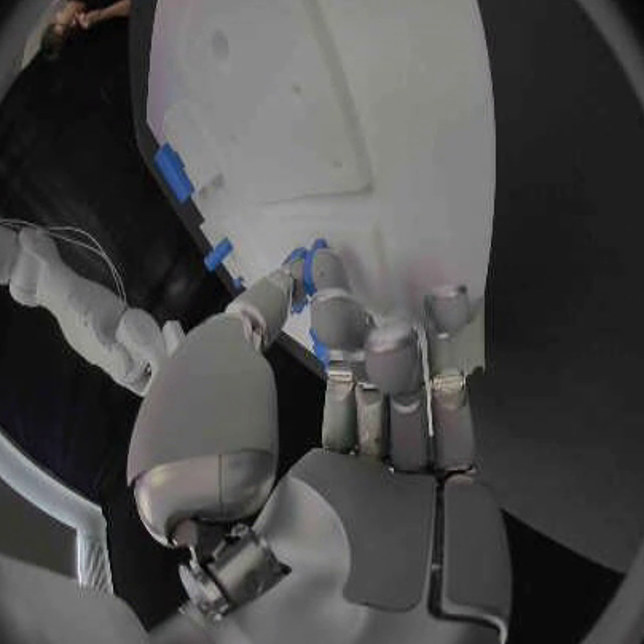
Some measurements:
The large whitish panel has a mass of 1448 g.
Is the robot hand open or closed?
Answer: The hand is partly closed, with its thumb and fingers curled toward each other at the panel's edge.
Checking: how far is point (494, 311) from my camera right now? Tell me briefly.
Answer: 0.090 metres.
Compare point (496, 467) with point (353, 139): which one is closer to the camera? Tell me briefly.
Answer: It's point (353, 139).
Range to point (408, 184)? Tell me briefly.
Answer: That's 0.078 metres.
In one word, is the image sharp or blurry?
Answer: Blurry
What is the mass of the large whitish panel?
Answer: 1448 g
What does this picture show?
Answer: A grey robotic hand with jointed fingers is at the edge of a large whitish panel with blue pieces along one side, with a dark background and part of another pale robotic hand or arm at the left.
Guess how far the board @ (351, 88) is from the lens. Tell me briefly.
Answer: That's 0.065 metres.
